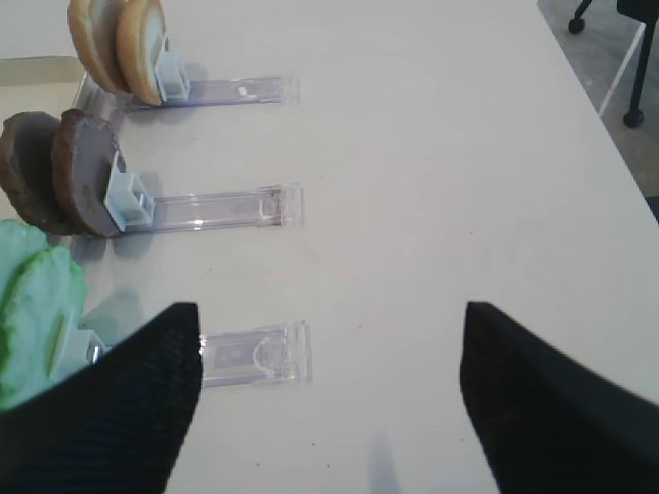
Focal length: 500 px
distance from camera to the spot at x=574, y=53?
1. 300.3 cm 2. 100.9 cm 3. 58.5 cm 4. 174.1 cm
4.
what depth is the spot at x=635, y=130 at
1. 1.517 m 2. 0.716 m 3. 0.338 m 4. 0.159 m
1.
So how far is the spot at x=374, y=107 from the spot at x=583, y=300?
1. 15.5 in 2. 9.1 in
2.
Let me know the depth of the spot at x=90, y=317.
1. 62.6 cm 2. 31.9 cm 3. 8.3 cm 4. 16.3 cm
2.
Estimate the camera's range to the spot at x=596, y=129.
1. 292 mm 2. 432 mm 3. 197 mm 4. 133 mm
2.
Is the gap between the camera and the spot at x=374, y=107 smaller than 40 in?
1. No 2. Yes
2.
